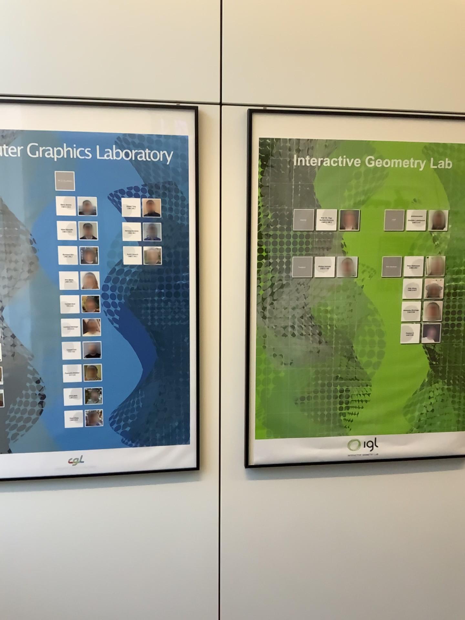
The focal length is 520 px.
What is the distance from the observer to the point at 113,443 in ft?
6.12

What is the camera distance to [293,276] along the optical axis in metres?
1.87

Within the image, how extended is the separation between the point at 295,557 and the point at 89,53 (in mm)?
1993

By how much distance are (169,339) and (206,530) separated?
77 cm

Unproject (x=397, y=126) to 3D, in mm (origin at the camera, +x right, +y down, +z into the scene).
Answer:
(595, -636, 1856)

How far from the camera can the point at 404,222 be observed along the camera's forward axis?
1897mm

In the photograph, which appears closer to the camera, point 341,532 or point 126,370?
point 126,370

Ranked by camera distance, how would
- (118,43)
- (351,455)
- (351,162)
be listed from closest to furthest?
(118,43) → (351,162) → (351,455)

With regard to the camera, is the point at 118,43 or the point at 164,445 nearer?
the point at 118,43

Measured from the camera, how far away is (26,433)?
1828mm

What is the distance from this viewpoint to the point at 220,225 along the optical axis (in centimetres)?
184

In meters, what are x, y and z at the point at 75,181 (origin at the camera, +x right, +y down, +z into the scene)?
(-0.52, -0.41, 1.73)

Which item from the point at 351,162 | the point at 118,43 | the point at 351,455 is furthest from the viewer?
the point at 351,455

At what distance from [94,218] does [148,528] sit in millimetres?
1162

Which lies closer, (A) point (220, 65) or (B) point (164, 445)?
(A) point (220, 65)

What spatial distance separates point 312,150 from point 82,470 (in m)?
1.41

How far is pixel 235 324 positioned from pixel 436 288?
766mm

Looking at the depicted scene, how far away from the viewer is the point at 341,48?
71.2 inches

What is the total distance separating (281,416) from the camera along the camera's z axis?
1931 mm

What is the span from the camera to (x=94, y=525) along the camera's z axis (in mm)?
1916

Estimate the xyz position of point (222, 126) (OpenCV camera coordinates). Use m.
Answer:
(-0.03, -0.61, 1.79)

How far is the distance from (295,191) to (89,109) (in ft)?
2.46

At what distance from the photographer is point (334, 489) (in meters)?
2.03
